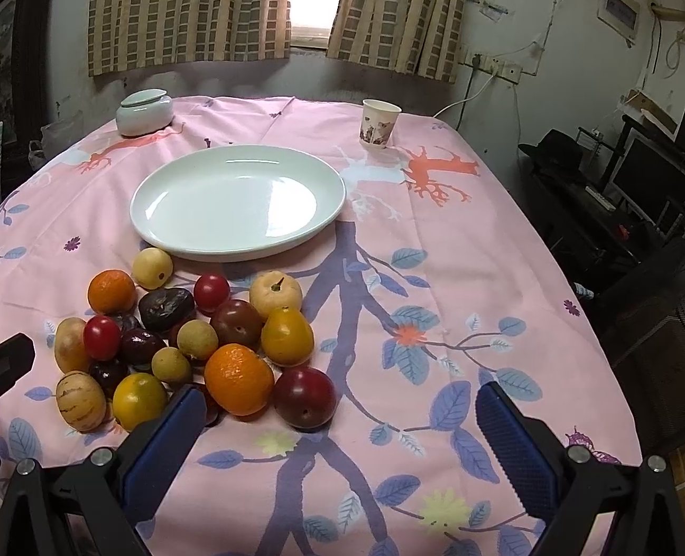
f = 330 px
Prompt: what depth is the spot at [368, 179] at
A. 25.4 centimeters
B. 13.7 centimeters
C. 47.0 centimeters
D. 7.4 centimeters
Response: C

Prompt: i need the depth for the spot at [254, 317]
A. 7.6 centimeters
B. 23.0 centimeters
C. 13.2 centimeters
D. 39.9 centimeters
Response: B

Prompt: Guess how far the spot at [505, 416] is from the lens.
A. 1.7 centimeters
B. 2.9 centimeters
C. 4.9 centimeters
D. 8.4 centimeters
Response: D

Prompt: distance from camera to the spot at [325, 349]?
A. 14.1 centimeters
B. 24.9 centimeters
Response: B

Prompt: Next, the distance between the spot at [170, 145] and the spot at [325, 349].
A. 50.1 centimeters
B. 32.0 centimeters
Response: A

